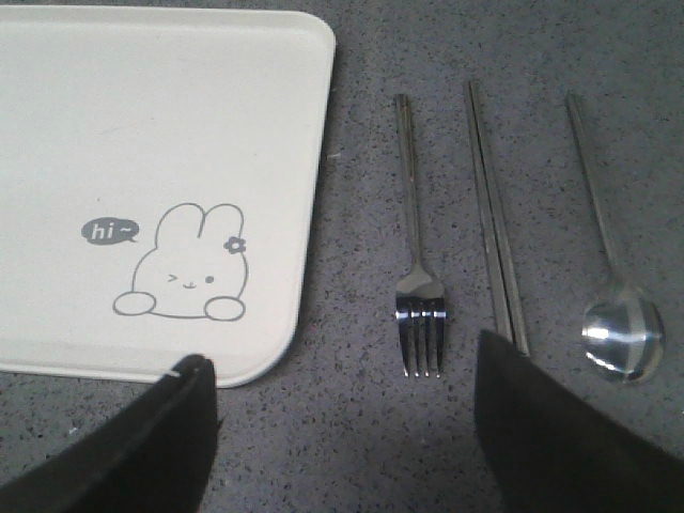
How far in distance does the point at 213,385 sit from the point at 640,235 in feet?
0.83

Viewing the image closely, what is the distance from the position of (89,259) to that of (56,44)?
0.19 meters

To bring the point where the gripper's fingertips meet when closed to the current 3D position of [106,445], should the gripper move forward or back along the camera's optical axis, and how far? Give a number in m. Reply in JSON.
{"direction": "back", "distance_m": 0.039}

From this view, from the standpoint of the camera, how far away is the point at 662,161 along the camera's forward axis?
0.31 m

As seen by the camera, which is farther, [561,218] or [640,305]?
[561,218]

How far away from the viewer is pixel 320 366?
0.829ft

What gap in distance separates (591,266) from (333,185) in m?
0.14

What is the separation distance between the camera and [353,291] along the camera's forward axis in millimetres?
272

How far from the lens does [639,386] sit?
24.1 centimetres

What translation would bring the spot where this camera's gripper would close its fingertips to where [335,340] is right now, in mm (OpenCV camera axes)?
(-5, 15, 142)

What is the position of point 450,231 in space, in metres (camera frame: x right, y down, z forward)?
(0.061, -0.007, 0.288)

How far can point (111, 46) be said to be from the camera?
377 mm

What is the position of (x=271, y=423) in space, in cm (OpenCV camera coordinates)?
(-3.0, 8.2, 24.0)

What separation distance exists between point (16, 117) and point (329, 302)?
9.64 inches

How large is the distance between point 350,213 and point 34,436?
18.7 cm

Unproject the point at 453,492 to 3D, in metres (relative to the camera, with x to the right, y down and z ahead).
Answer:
(0.048, 0.104, 0.223)

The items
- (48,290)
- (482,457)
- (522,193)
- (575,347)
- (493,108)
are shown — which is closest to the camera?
(482,457)

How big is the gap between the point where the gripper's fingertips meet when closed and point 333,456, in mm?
130

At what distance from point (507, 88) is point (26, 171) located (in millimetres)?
303

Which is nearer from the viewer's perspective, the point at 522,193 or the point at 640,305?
the point at 640,305

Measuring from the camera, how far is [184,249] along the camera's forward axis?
11.31 inches

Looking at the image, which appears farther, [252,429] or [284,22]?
[284,22]

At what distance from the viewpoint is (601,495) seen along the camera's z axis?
0.07 m

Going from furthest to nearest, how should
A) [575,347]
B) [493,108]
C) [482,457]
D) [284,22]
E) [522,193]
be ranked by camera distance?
[284,22], [493,108], [522,193], [575,347], [482,457]

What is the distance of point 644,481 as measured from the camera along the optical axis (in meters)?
0.07

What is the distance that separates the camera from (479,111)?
33.1 cm

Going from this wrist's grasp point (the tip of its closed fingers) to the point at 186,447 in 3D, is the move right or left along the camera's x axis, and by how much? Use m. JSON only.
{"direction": "left", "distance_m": 0.031}
